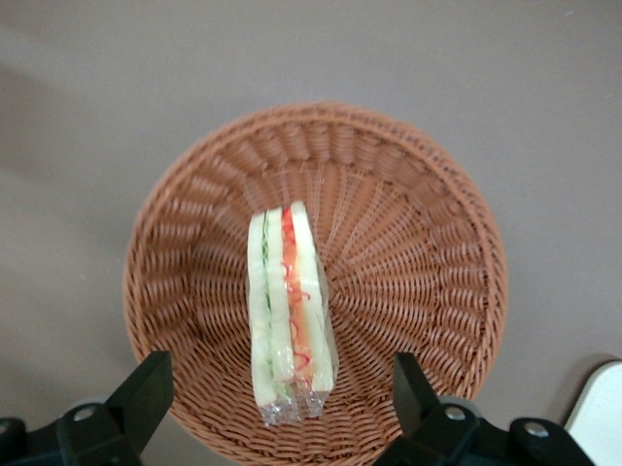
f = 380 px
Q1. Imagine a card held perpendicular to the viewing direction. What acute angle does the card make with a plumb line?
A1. Approx. 86 deg

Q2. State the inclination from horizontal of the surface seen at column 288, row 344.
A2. Approx. 33 deg

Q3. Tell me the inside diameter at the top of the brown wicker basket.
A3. Approx. 26.7 centimeters

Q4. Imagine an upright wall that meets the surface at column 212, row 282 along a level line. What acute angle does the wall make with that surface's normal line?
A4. Approx. 1 deg

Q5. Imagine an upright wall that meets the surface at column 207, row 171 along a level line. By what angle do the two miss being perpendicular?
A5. Approx. 62 deg

